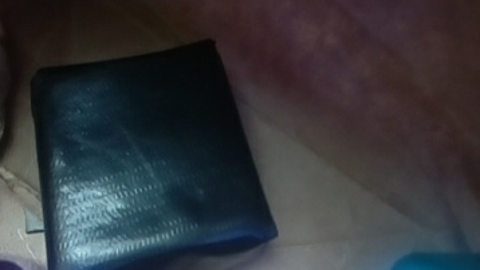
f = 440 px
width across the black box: 0.043 m.
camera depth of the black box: 0.088 m.
